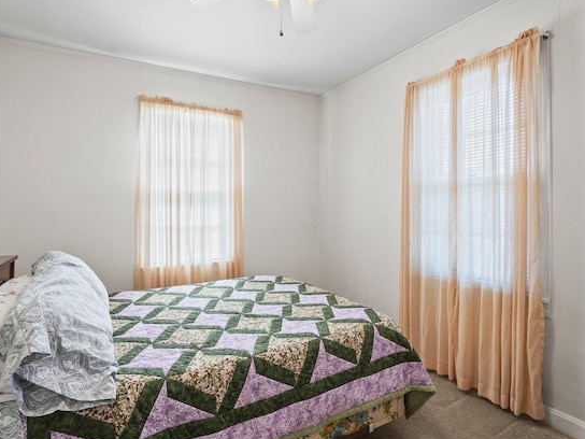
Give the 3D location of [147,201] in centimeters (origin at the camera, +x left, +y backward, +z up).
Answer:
(138, -327, 17)

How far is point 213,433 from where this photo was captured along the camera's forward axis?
57.6 inches

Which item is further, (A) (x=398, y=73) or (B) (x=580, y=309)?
(A) (x=398, y=73)

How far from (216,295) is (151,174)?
4.55 ft

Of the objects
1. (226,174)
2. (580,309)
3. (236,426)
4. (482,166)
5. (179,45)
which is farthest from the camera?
(226,174)

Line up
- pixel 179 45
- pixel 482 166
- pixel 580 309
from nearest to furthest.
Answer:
pixel 580 309 < pixel 482 166 < pixel 179 45

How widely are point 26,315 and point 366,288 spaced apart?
118 inches

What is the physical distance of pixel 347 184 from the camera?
3.88m

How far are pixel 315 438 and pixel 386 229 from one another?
2.09 metres

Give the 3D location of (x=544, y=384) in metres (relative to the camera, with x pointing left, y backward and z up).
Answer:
(-1.59, -2.22, -1.04)

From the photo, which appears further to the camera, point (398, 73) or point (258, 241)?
point (258, 241)

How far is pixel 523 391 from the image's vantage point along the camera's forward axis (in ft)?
7.29

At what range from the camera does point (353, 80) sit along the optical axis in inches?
149

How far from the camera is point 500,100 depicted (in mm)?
2343

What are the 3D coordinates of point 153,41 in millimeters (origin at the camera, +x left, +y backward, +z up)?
(1158, -2843, 1477)

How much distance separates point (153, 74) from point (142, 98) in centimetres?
29

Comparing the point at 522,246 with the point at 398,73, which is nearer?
the point at 522,246

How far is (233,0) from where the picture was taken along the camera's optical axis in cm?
231

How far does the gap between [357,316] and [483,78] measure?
1883 mm

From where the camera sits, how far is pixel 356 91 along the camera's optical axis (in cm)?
375

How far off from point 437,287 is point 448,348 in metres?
0.46

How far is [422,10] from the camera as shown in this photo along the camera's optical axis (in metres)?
2.47

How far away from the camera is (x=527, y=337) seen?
2.20m
